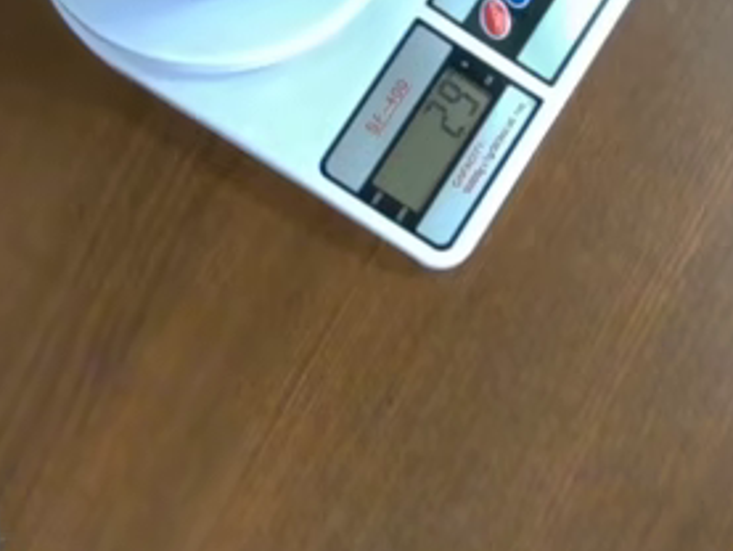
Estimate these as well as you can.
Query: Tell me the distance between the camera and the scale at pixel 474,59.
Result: Roughly 31.3cm.
